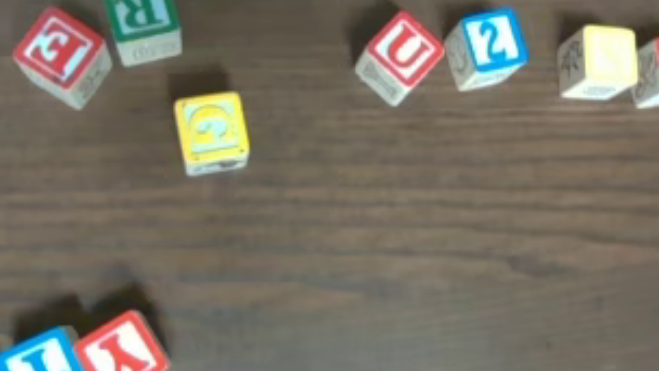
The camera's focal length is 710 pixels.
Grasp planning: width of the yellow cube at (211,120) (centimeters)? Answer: About 3.0 centimetres, judging by the image.
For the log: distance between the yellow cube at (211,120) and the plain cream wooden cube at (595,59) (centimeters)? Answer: About 20.0 centimetres.
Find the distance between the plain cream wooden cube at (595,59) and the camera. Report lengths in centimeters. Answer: The depth is 36.6 centimetres.
